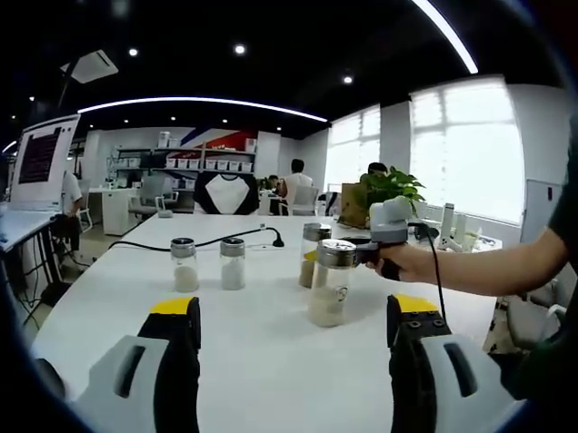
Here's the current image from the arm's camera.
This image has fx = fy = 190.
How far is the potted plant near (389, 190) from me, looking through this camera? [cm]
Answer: About 85.6 cm from the camera.
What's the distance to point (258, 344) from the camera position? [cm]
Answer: About 19.6 cm from the camera.
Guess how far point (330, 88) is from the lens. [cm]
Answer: I'd say 272.8 cm.
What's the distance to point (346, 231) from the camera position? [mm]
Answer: I'd say 919 mm.
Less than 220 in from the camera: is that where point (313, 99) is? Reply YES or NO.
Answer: YES
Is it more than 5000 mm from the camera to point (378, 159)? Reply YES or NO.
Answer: NO
